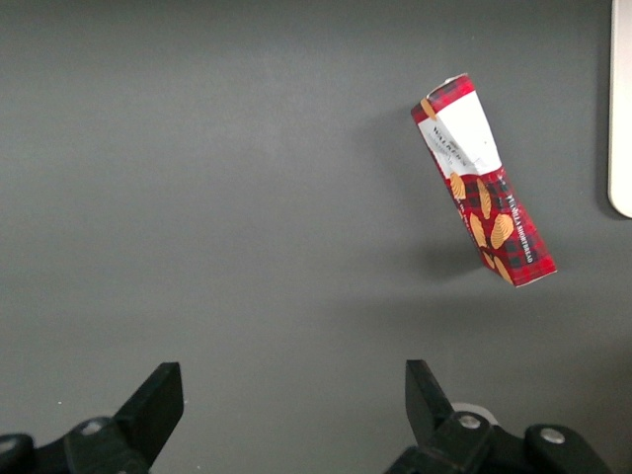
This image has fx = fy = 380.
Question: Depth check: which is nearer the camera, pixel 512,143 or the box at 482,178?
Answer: Closer: the box at 482,178

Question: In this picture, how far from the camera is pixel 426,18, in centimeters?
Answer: The depth is 43.3 cm.

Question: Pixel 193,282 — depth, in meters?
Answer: Pixel 193,282 sits about 0.529 m away.

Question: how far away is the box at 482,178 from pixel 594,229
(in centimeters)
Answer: Close to 19.7 cm.

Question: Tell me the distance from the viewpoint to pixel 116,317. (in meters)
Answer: Depth: 0.555 m.

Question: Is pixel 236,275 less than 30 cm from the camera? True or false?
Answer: False.

